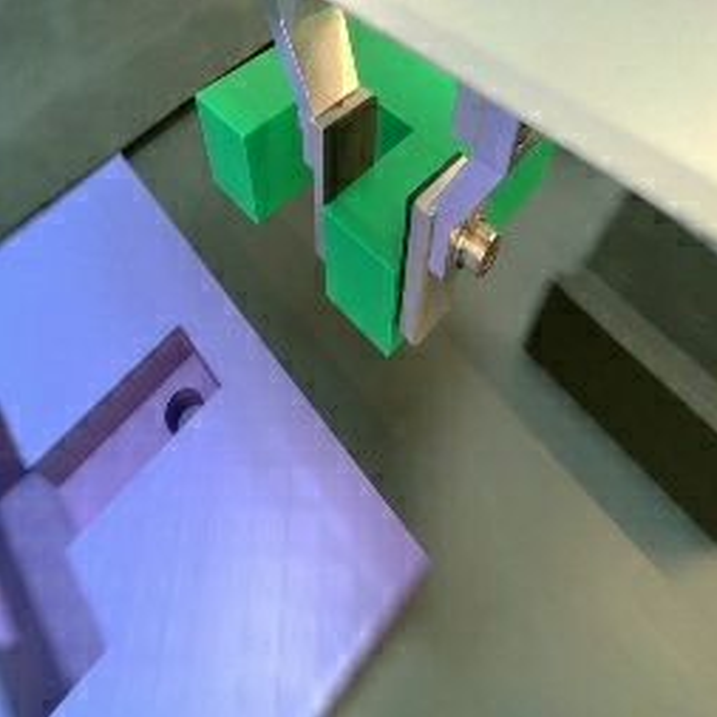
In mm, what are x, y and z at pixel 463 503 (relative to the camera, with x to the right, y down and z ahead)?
(53, 54, 223)

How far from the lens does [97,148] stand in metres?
0.309

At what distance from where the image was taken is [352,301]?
151mm

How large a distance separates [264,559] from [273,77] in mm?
141

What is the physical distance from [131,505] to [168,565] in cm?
2.5

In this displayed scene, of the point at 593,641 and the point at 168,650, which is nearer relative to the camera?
the point at 168,650

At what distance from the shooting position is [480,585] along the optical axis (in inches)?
8.19

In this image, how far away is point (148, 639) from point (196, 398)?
0.087m

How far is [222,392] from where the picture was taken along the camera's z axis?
0.188m

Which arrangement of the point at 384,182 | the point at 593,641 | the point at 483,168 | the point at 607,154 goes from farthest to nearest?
the point at 593,641, the point at 384,182, the point at 483,168, the point at 607,154

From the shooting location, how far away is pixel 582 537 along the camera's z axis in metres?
0.215

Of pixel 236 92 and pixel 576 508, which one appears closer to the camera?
pixel 236 92

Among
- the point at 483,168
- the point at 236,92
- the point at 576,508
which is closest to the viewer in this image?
the point at 483,168

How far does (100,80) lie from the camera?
304mm

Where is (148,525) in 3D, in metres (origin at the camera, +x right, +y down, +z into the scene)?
(-0.080, 0.048, 0.168)

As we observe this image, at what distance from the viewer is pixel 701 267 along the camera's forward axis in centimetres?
23.5

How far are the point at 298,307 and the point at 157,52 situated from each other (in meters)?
0.188

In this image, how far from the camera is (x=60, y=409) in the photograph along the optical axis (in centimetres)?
18.7

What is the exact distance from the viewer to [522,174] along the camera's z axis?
174 millimetres

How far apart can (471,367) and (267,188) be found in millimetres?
135

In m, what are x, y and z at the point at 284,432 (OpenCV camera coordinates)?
(-0.030, 0.023, 0.181)

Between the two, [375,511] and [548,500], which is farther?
[548,500]

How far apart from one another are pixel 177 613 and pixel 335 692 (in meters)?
0.060
